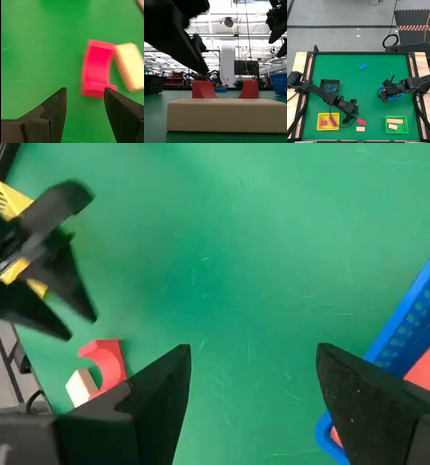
If I'm looking through this camera, how far away is point x=243, y=363 (millimetres)? Roughly is fine. Answer in a sentence. The distance between the lens and point x=243, y=363 is 230 millimetres.
Not the pixel distance, the real one: how far is point x=227, y=270 from point x=243, y=363 (millimetres)? Roughly is fine. Answer in a sentence. Between point x=227, y=270 and point x=243, y=363, the distance is 78 millimetres.
please estimate depth for point x=379, y=283
Use millimetres. Roughly is fine. Answer in a sentence. From the look of it, point x=379, y=283 is 179 millimetres from the camera.
Camera distance of point x=365, y=305 (millimetres)? Roughly is fine. Answer in a sentence. From the lens, point x=365, y=305 is about 183 millimetres away.
